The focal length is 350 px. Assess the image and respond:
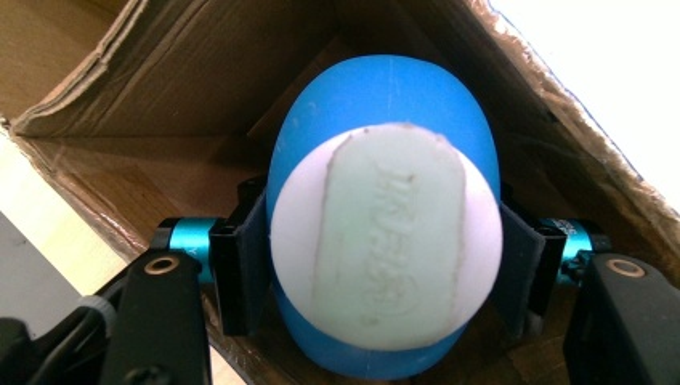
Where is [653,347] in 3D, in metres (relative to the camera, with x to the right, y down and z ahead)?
(0.046, 0.023, 0.051)

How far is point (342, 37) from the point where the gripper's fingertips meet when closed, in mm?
160

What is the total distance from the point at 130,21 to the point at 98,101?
2.4 centimetres

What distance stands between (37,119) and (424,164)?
0.08 metres

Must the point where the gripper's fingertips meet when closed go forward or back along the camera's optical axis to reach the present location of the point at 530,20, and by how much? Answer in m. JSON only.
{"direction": "forward", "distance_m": 0.104}

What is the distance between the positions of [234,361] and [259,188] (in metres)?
0.04

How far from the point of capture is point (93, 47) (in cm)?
14.5

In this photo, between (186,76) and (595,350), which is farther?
(186,76)

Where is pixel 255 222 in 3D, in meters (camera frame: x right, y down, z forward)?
(-0.020, 0.007, 0.083)

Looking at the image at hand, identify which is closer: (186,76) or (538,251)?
(538,251)

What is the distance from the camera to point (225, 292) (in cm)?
7.8

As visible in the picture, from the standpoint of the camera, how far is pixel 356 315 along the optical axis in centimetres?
6.8

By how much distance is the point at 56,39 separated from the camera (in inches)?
4.94

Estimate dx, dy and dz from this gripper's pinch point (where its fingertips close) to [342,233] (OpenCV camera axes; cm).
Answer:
(-0.9, 0.0, -4.8)

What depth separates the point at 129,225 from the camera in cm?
7.3

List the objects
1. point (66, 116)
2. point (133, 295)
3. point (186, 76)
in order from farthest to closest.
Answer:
1. point (186, 76)
2. point (66, 116)
3. point (133, 295)

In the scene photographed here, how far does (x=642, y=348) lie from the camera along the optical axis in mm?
51

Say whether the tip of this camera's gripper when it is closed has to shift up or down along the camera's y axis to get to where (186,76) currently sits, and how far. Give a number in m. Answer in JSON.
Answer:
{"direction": "up", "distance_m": 0.046}

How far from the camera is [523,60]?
0.07 m

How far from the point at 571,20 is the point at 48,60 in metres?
0.27

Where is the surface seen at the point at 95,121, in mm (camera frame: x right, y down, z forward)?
(-66, -19, 92)

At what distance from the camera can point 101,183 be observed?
0.09m

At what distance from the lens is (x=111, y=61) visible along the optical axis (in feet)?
0.25

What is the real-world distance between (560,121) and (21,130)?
0.390 feet

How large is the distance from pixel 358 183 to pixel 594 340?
54 mm

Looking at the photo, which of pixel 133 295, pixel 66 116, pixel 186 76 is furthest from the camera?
pixel 186 76
